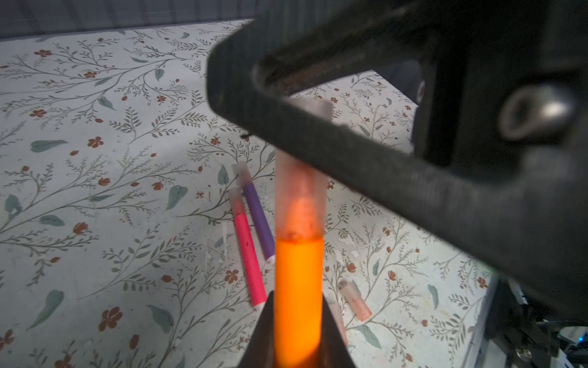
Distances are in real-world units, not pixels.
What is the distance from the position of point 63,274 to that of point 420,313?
1.232ft

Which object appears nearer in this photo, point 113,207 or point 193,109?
point 113,207

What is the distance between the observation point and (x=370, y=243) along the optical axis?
0.924ft

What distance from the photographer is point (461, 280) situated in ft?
0.942

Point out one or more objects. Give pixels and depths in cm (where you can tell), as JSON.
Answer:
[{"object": "loose cap", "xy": [356, 300], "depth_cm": 22.7}, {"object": "purple pen", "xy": [259, 219], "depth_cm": 24.7}, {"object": "short see-through pinkish cap", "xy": [300, 197]}, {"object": "flowery table", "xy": [95, 191], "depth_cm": 23.1}, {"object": "pink-red pen", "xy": [250, 254], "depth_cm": 22.3}]

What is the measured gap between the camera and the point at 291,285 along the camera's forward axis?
6.2 centimetres

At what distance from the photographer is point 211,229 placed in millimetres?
240

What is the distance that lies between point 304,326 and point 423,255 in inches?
11.75

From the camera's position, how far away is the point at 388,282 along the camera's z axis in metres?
0.260

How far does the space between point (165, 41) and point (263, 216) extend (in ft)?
1.286

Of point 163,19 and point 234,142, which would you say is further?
point 163,19

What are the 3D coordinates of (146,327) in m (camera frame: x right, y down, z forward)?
(-0.132, 0.120, 0.184)

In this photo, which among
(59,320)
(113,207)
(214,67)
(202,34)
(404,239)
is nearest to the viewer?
(214,67)

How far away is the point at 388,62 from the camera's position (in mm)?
68

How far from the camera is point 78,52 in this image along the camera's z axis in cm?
33.0

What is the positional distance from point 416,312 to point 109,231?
0.355 m

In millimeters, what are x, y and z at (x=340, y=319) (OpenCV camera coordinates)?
(48, 133, 217)

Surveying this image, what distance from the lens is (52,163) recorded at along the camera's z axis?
0.235m
